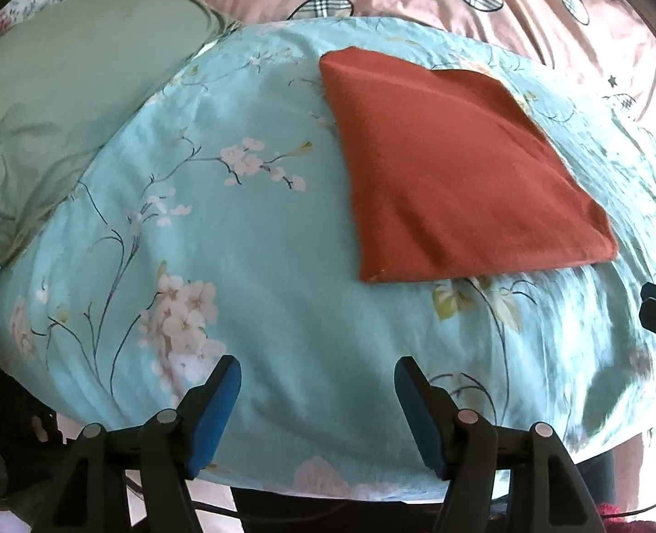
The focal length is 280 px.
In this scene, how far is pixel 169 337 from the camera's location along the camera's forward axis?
0.144 meters

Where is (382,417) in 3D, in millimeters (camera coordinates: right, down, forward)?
(28, 76, 126)

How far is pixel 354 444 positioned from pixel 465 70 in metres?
0.417

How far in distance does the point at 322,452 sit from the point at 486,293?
0.134 metres

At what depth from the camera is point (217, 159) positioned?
0.230 m

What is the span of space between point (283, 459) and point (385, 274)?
111mm

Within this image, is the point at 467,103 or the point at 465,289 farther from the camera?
the point at 467,103

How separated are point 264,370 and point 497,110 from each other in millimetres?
332

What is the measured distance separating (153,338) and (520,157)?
311 millimetres

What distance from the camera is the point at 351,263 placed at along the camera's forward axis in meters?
0.169

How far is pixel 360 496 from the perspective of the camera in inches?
4.71

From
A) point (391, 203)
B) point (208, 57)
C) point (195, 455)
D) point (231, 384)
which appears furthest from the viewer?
point (208, 57)

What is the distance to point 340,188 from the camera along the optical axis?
20.6 centimetres

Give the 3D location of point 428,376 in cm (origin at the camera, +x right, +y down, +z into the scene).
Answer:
(5.4, 5.8, 13.6)

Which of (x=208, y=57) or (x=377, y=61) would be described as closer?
(x=377, y=61)

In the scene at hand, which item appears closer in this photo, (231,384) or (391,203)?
(231,384)

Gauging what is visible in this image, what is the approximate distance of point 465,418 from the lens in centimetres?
7.0

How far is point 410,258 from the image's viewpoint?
147 mm

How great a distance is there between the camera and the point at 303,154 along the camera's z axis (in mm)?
229

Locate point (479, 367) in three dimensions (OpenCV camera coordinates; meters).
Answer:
(0.087, 0.056, 0.136)

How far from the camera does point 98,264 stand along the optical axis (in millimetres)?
172

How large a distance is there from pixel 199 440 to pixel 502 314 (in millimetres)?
172

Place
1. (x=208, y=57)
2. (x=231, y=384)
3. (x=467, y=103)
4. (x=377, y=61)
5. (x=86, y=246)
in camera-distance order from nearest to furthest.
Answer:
(x=231, y=384), (x=86, y=246), (x=467, y=103), (x=377, y=61), (x=208, y=57)
